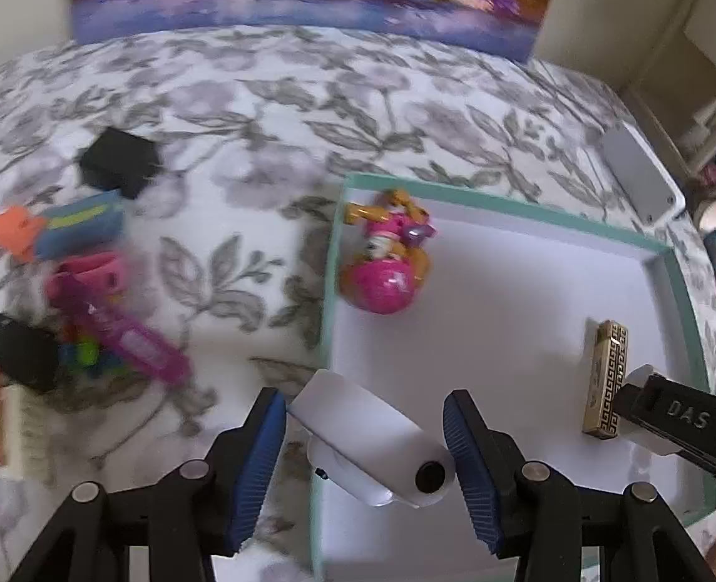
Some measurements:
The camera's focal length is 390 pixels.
(1) Can you estimate how far the white cylindrical gadget at pixel x=372, y=439 is from the spot at x=154, y=380? Report lengths in cm. A rough figure will do.
Solution: 14
(2) how much further is the spot at x=455, y=34 than the white cylindrical gadget at pixel x=372, y=439 from the cam
Report lengths in cm. A rough figure will do.
Solution: 28
(3) How far away does the spot at x=656, y=112 sit from the point where this was shot? Report lengths in cm. A rough figure will do.
Solution: 44
(4) If I'm looking through this camera, how far away is the spot at x=669, y=371? Report lengths in cm. A rough figure will do.
Solution: 23
(5) Is the spot at x=154, y=380 nearer to the point the photo was taken from than the spot at x=241, y=106?
Solution: yes
(6) At what distance from the camera does the spot at x=338, y=550 appear? Report lengths in cm. A rough figure will do.
Solution: 16
